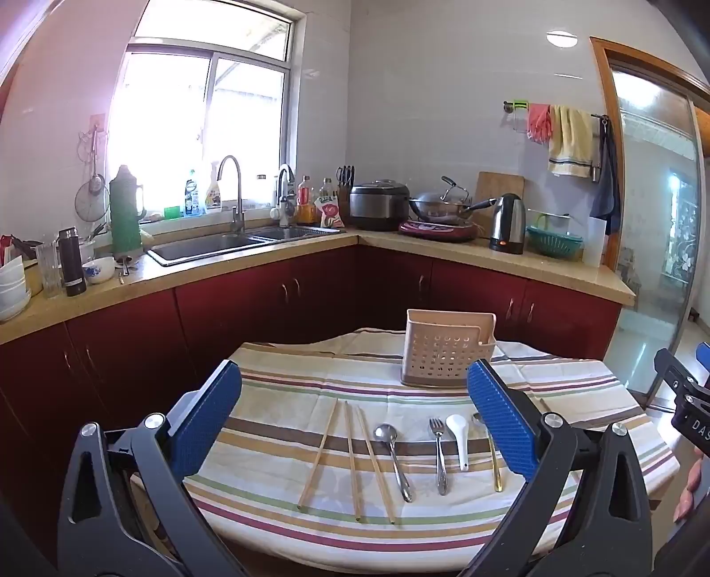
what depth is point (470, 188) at Somewhere near 132.5cm.
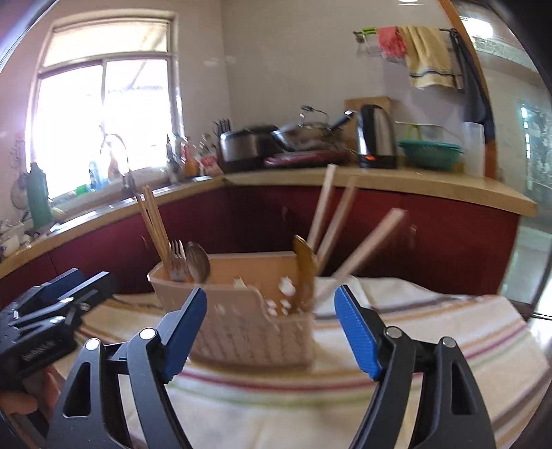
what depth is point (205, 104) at Somewhere near 130.7cm.
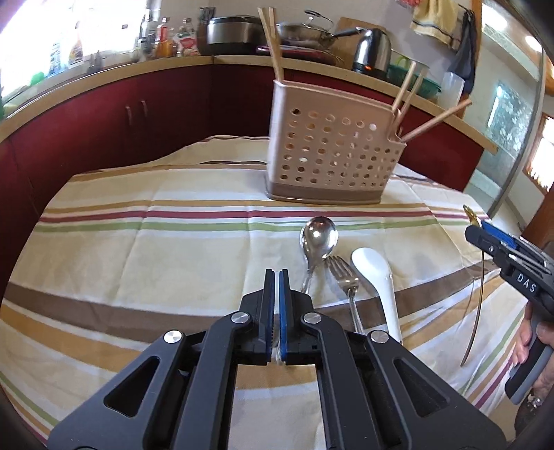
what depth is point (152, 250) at Somewhere near 19.1cm.
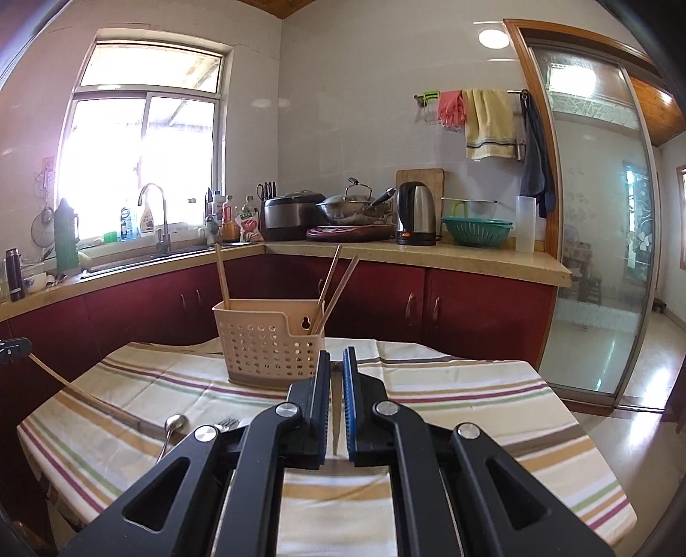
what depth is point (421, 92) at Somewhere near 100.2cm.
